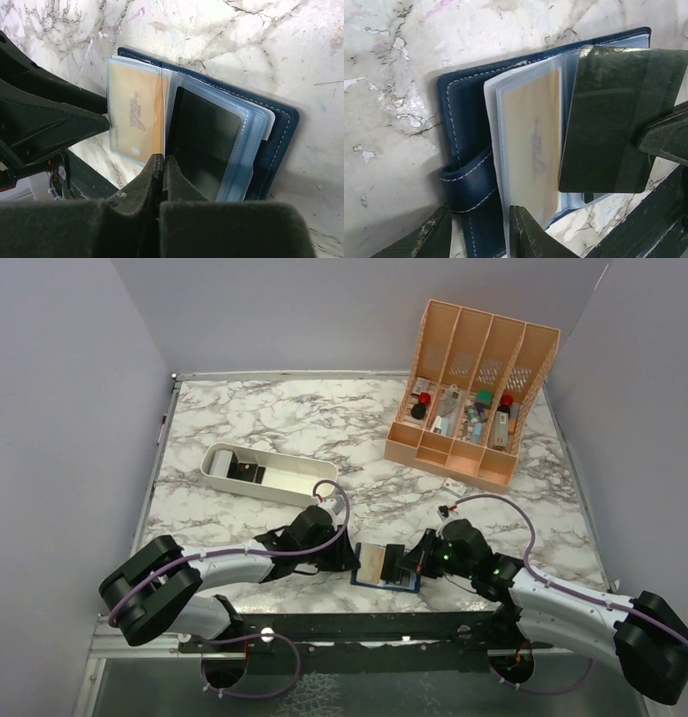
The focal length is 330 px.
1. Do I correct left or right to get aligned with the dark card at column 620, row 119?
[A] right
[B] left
A
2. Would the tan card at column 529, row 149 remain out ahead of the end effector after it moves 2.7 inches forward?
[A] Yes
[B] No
B
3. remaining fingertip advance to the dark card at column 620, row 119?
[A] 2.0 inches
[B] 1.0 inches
A
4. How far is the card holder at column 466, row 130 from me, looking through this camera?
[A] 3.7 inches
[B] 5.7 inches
B
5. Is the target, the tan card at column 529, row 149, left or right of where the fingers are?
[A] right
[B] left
A
